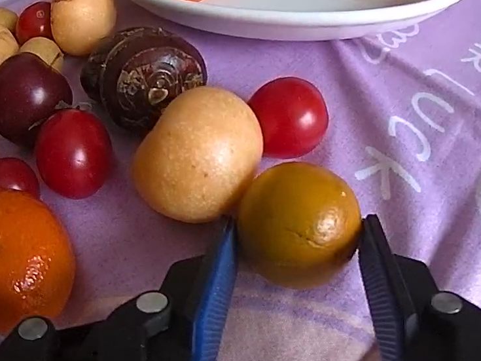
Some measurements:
sensor-to-greenish-orange citrus seen at (299,225) distance - 10.6 centimetres
gripper opening for the greenish-orange citrus seen at (299,225) - 3.6 centimetres
estimated depth of the round yellow fruit seen at (197,156) - 11.3 centimetres
